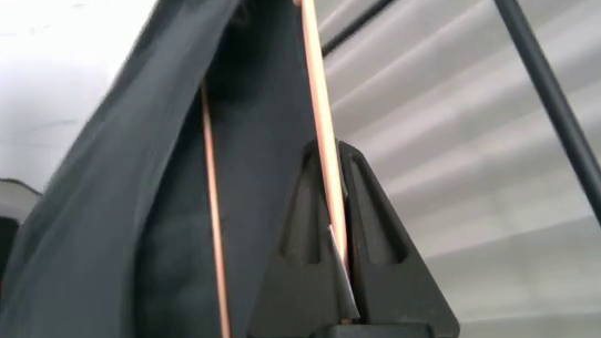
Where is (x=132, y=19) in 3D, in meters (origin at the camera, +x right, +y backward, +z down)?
(-0.661, -1.382, -0.588)

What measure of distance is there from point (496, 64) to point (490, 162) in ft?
0.927

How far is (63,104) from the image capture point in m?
1.113

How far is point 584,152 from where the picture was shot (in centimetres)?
41.1

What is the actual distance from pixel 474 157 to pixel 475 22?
408 millimetres

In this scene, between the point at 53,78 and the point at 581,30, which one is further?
the point at 53,78

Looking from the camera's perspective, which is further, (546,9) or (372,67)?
(372,67)

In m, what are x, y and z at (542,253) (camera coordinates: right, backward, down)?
(0.630, -0.930, 0.220)

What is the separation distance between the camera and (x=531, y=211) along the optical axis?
3.121 ft

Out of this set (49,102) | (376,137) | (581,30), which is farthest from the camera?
(376,137)

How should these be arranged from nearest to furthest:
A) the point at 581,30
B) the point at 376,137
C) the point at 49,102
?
the point at 581,30 → the point at 49,102 → the point at 376,137

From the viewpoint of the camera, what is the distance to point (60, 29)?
1181mm

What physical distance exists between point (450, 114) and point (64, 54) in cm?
127.2

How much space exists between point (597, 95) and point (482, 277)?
21.92 inches

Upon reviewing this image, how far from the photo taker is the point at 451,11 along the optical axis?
3.690 ft

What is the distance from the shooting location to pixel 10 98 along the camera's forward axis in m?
1.022

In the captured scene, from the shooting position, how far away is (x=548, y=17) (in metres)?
0.931

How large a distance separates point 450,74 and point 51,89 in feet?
4.130

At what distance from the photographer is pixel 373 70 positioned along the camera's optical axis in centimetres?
135.4

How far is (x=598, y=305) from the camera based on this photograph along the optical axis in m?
0.842

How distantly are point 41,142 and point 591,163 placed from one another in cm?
126.6

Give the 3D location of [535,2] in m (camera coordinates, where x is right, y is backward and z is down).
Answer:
(0.632, -0.951, -0.449)

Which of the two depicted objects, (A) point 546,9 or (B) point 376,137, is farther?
(B) point 376,137
